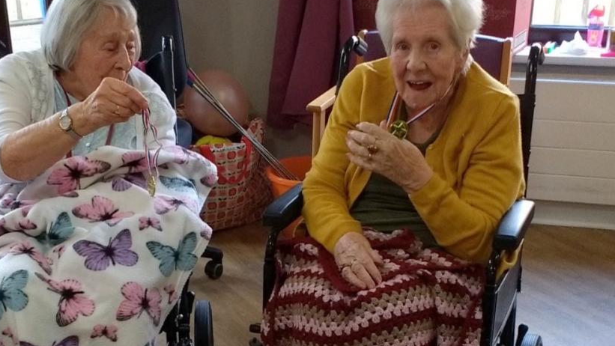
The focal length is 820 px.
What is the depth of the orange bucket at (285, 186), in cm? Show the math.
Edge pixels: (288, 156), (288, 237)
Actual size ≈ 30.7 cm
Size in the image = 237 - 156 = 81 px
Depth = focal length × actual size / size in the image = 820 × 30.7 / 81 = 310.8 cm
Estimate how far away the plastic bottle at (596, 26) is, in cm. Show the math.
Edge pixels: (597, 5), (594, 47)
Actual size ≈ 16.6 cm
Size in the image = √((597 - 594)² + (47 - 5)²) = 42 px
Depth = focal length × actual size / size in the image = 820 × 16.6 / 42 = 324.1 cm
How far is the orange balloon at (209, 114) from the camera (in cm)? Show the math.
Edge pixels: (215, 69), (215, 136)
Actual size ≈ 25.8 cm
Size in the image = 136 - 69 = 67 px
Depth = focal length × actual size / size in the image = 820 × 25.8 / 67 = 315.8 cm
